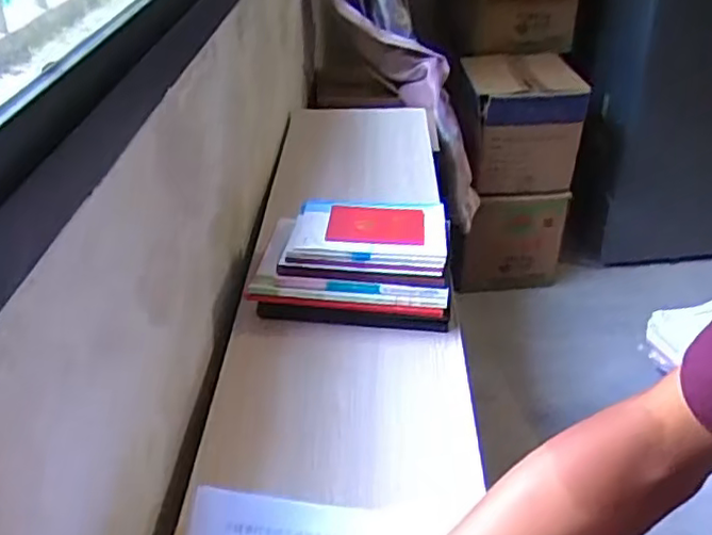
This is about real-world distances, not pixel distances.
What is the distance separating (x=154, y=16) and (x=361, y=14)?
105.7 centimetres

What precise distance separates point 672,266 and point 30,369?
215.1 centimetres

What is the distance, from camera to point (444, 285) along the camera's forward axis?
0.854 meters

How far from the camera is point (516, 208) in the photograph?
2.022 metres

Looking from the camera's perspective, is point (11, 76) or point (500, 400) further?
point (500, 400)

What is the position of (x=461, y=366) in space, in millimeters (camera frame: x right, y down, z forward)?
(129, 121, 840)

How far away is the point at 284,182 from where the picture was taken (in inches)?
56.43

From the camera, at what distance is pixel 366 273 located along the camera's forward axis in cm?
86.7

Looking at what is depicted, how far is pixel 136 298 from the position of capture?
0.639 metres

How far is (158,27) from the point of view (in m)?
0.707

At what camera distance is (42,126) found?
1.576 feet

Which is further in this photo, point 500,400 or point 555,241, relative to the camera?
point 555,241

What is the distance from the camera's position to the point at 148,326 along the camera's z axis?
658 mm

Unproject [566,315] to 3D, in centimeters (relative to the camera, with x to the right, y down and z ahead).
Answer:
(63.5, 14.6, 206.2)

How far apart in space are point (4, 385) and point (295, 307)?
1.634ft

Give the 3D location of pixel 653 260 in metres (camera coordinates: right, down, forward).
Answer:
(0.964, -0.022, 2.213)

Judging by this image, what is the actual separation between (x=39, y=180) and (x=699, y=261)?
2209mm

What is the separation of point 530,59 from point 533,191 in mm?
385

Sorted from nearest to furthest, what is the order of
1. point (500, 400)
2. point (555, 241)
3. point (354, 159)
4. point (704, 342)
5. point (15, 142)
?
1. point (704, 342)
2. point (15, 142)
3. point (354, 159)
4. point (500, 400)
5. point (555, 241)

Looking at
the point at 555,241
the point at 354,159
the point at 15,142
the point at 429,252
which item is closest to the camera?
the point at 15,142

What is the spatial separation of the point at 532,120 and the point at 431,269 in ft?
3.780

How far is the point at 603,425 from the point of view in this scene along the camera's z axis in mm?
421
